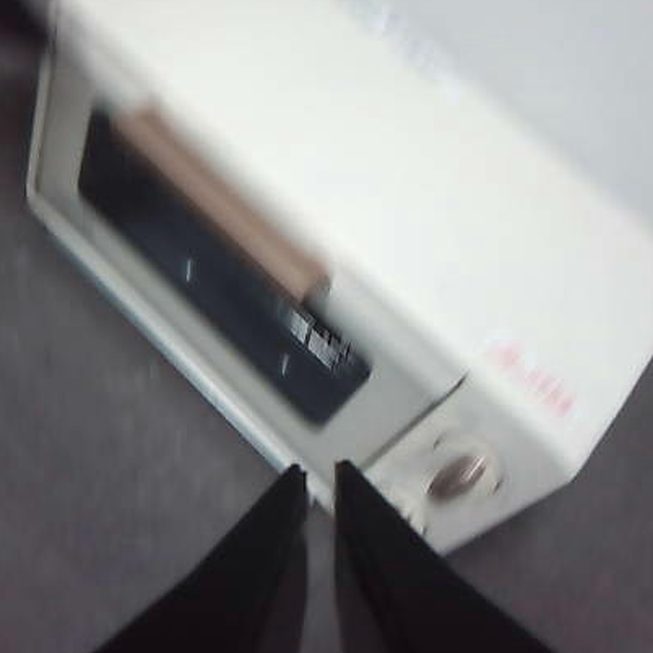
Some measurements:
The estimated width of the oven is 34.9 cm.
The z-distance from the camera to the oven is 38.9 cm.
